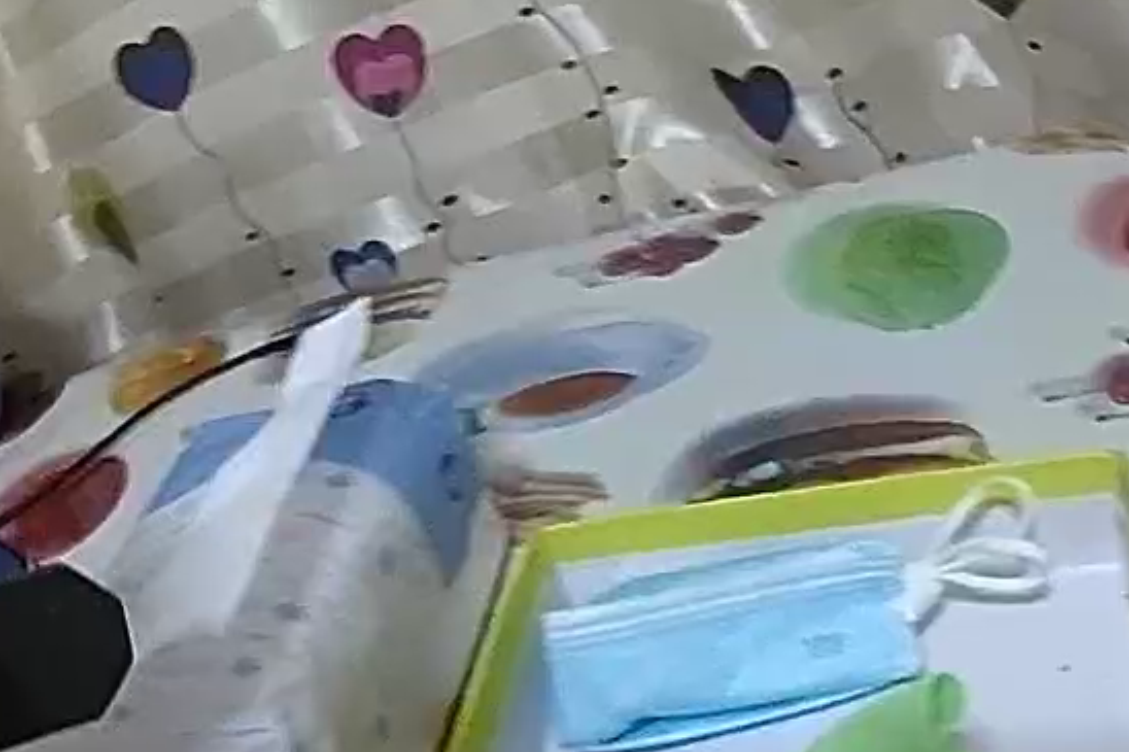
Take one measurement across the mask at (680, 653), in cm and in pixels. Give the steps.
Real size: about 8.3 cm
Endpoints: (546, 686), (902, 601)
Apparent size = sqrt((902 - 546)^2 + (686 - 601)^2) = 366 px
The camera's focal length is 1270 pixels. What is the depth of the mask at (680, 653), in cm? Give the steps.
Distance = focal length * real size / apparent size = 1270 * 8.3 / 366 = 28.8 cm
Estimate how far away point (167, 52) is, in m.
0.60
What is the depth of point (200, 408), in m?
0.54
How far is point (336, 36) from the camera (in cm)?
61.3
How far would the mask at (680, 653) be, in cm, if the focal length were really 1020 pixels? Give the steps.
Distance = focal length * real size / apparent size = 1020 * 8.3 / 366 = 23.1 cm
